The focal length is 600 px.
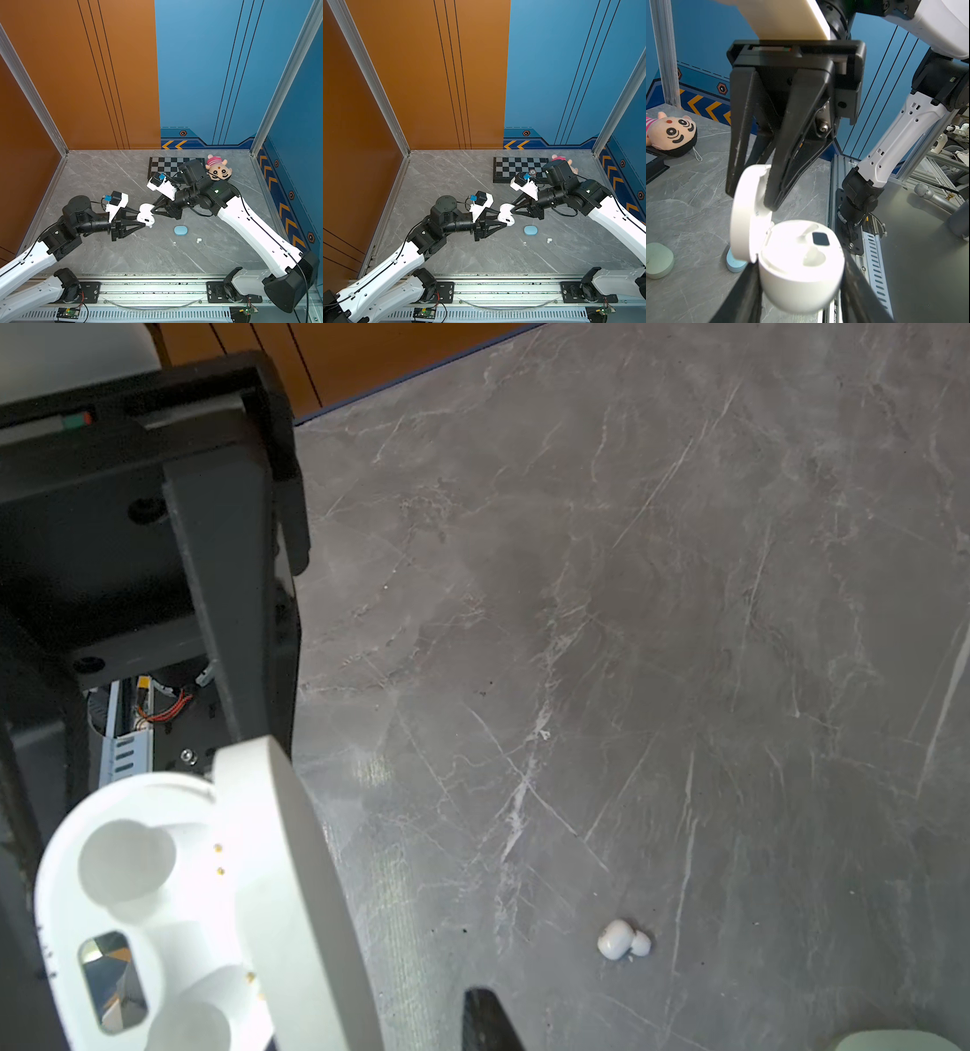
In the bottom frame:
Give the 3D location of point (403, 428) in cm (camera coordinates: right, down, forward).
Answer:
(-8.4, -24.0, 58.0)

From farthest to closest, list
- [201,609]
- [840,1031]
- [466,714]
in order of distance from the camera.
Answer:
[466,714] → [840,1031] → [201,609]

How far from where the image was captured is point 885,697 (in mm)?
405

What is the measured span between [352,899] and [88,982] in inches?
12.52

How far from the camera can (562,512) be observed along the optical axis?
0.504 m

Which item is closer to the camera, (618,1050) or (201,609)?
(201,609)

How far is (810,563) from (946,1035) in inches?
10.61

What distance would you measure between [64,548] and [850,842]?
40.2cm

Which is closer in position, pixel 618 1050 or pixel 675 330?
pixel 618 1050

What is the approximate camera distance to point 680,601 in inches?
17.82

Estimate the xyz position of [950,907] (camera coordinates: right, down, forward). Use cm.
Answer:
(23.7, 10.7, 35.2)

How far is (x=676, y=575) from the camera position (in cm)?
46.3

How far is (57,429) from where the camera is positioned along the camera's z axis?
0.107 metres

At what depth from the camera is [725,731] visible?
16.01 inches

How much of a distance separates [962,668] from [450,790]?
0.318m

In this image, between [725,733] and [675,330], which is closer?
[725,733]

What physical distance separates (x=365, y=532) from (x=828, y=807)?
0.392 meters

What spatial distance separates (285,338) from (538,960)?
0.597 metres

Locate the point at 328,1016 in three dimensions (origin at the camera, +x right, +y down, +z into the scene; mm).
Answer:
(-18, 35, 66)

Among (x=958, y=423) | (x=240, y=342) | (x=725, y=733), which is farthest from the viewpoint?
(x=240, y=342)

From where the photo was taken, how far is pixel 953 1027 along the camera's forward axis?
0.330 meters

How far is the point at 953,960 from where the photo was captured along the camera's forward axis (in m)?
0.342

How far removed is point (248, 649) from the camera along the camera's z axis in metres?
0.106
